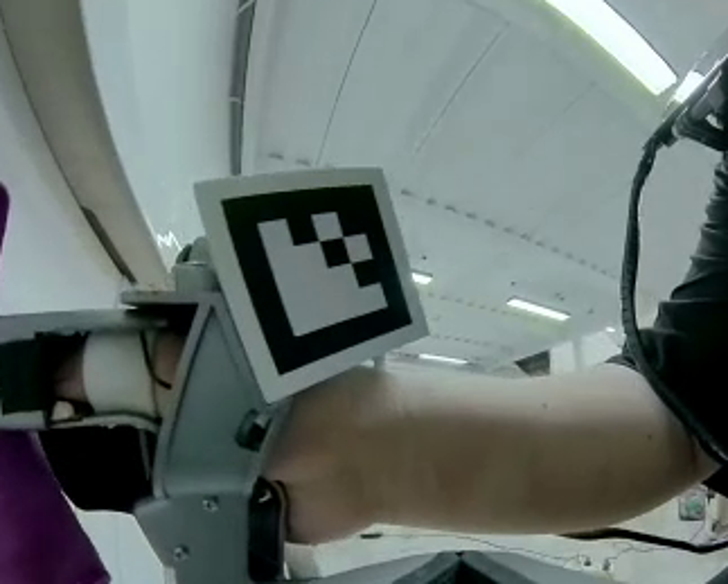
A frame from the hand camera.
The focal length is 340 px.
what depth is pixel (578, 325) at
[1] 4.4 m
[2] 2.1 m
[3] 9.4 m
[1]
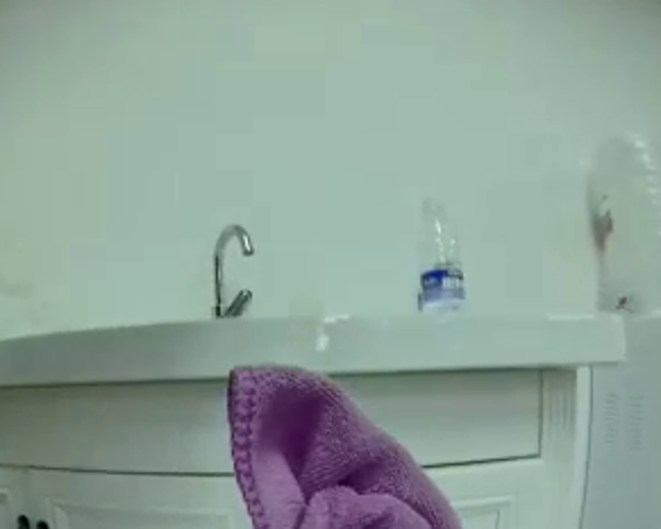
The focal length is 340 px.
what depth is pixel (235, 498) at
[1] 2.5 m
[2] 0.3 m
[3] 0.6 m
[4] 1.2 m
[2]
